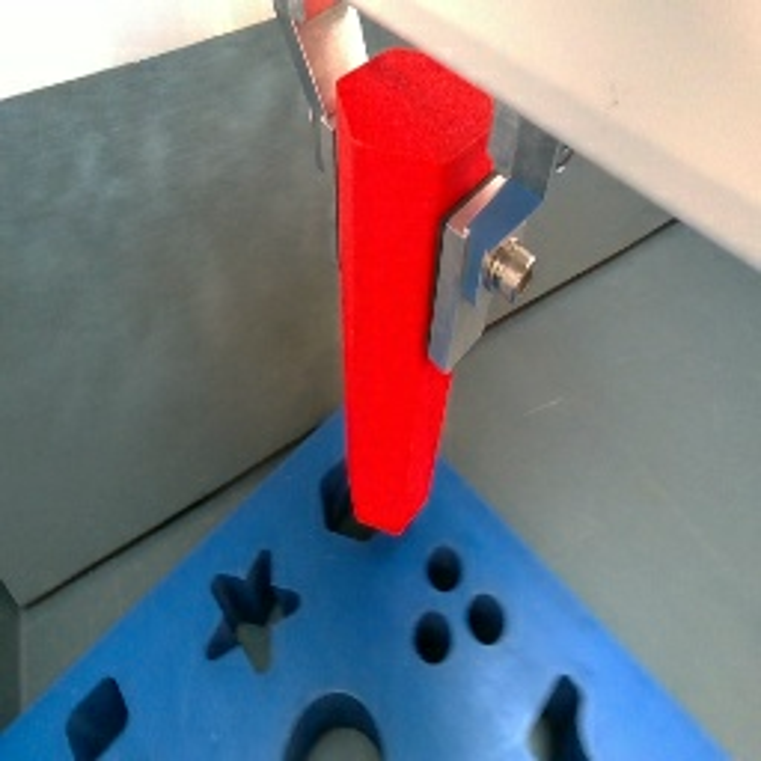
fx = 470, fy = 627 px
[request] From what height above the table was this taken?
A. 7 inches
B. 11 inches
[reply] B. 11 inches
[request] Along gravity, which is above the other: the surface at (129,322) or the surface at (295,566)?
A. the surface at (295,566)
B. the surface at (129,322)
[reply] B. the surface at (129,322)
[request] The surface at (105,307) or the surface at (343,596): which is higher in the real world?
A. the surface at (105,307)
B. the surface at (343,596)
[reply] A. the surface at (105,307)
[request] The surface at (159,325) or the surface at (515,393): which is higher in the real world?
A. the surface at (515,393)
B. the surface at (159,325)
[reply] B. the surface at (159,325)
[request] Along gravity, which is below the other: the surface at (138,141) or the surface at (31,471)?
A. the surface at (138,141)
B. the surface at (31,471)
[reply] B. the surface at (31,471)
